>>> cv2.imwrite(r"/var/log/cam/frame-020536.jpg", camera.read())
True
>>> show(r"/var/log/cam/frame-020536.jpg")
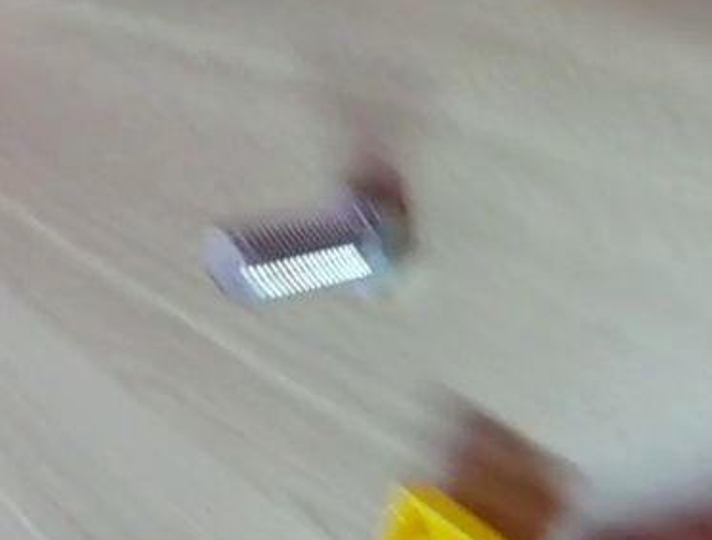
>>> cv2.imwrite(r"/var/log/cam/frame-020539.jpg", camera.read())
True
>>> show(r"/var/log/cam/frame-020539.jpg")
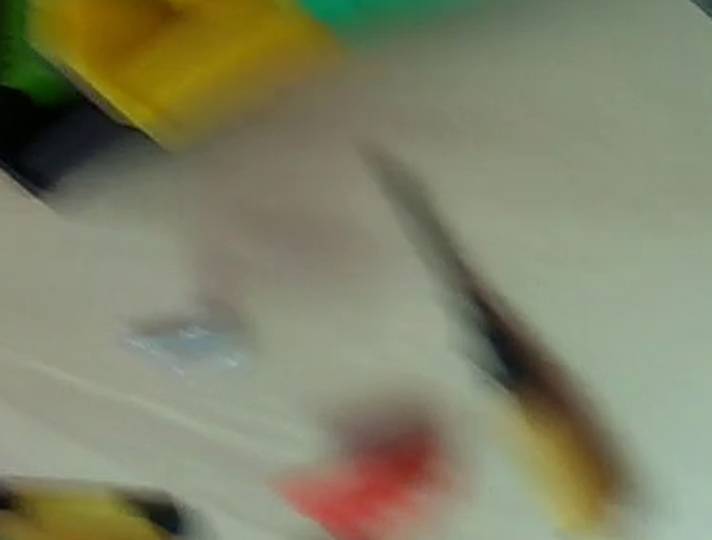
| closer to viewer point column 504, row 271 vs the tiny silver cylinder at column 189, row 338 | point column 504, row 271 |
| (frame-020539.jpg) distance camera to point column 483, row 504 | 29.1 centimetres |
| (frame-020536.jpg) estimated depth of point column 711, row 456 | 15.4 centimetres |
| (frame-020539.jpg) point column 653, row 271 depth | 24.2 centimetres |
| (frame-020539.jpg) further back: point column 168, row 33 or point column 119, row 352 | point column 119, row 352 |
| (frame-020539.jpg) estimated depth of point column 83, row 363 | 48.0 centimetres |
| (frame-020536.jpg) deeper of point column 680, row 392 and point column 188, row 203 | point column 188, row 203 |
